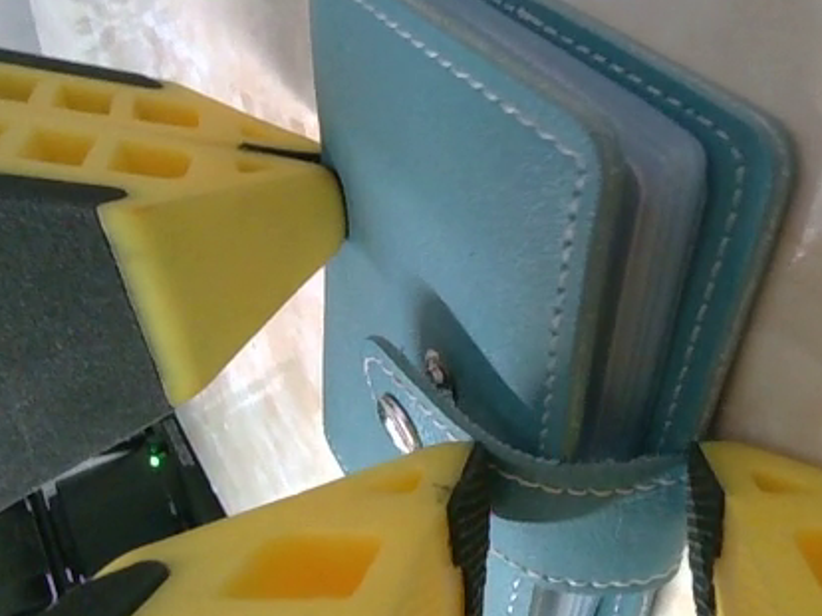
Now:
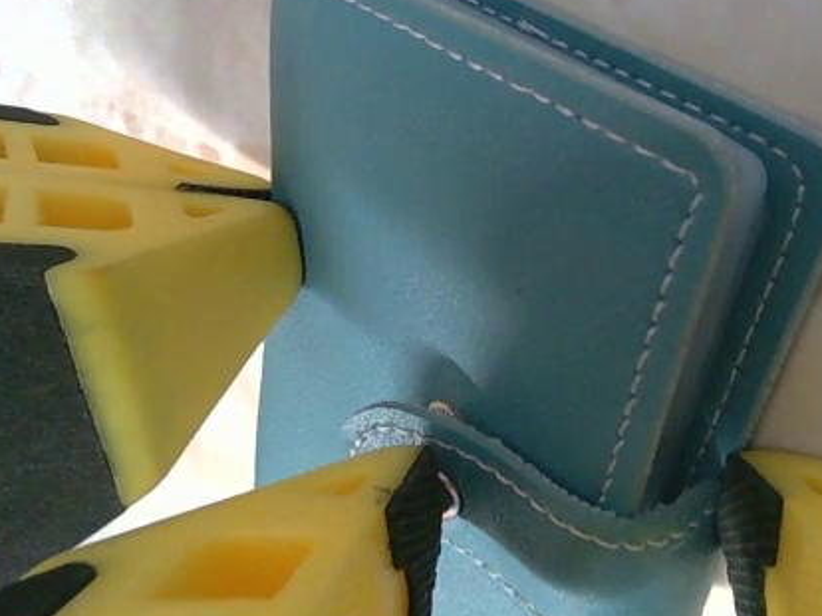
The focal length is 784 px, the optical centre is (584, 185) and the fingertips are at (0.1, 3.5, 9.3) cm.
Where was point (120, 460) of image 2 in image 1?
[166, 367]
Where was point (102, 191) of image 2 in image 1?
[172, 146]
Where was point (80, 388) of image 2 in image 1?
[130, 304]
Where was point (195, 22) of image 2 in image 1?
[284, 10]
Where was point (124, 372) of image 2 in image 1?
[166, 295]
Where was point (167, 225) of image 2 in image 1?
[216, 177]
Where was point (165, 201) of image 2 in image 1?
[223, 157]
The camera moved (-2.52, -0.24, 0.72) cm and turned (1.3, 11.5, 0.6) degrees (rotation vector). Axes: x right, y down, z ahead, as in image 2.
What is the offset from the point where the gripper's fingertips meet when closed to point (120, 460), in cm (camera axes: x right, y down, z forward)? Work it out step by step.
Same point in image 1: (166, 367)
Lens distortion: small
Without the rotation = (166, 367) rotated by (-1.3, -11.5, -0.6) degrees = (-65, 420)
Shift in x = -65 - 120 = -185 px
Pixels from centre = -65 - 584 = -649 px
Depth = (focal length * move right - pixels from centre * move ahead) / shift = (784 * (-2.52) - (-649) * 0.72) / (-185) = (-1975.68 - (-467.28)) / (-185) = -1508.4 / (-185) = 8.2 cm
Right of the camera = (x - centre x) * depth / focal length = (120 - 584) * 8.2 / 784 = -4.9 cm
Down from the camera = (y - centre y) * depth / focal length = (460 - 185) * 8.2 / 784 = 2.9 cm
Offset = (right, down, depth) - fingertips = (-4.9, 2.9, 8.2) - (0.1, 3.5, 9.3) = (-5.0, -0.6, -1.1) cm
Between the fingers? maybe
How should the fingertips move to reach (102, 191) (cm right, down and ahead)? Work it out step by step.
Same point in image 1: (172, 146)
Lens distortion: small
Without the rotation = (172, 146) rotated by (-1.3, -11.5, -0.6) degrees = (-56, 165)
Shift in x = -56 - 102 = -158 px
Pixels from centre = -56 - 584 = -640 px
Depth = (focal length * move right - pixels from centre * move ahead) / shift = (784 * (-2.52) - (-640) * 0.72) / (-158) = (-1975.68 - (-460.8)) / (-158) = -1514.88 / (-158) = 9.6 cm
Right of the camera = (x - centre x) * depth / focal length = (102 - 584) * 9.6 / 784 = -5.9 cm
Down from the camera = (y - centre y) * depth / focal length = (191 - 185) * 9.6 / 784 = 0.1 cm
Offset = (right, down, depth) - fingertips = (-5.9, 0.1, 9.6) - (0.1, 3.5, 9.3) = (-6.0, -3.4, 0.3) cm
Between the fingers? no
